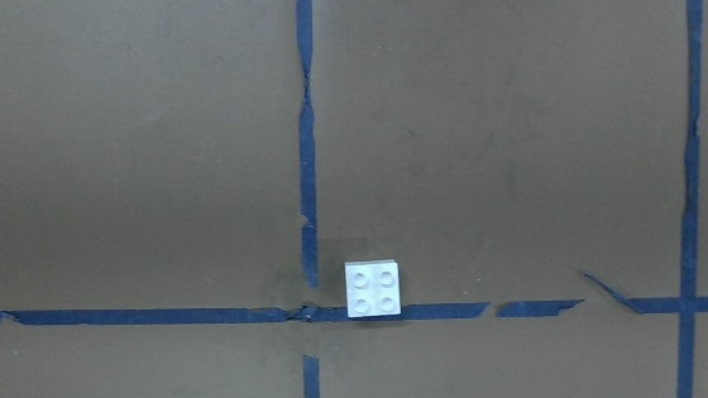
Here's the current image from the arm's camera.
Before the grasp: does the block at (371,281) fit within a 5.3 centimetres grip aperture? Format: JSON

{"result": true}

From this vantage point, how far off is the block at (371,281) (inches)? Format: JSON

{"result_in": 14.0}

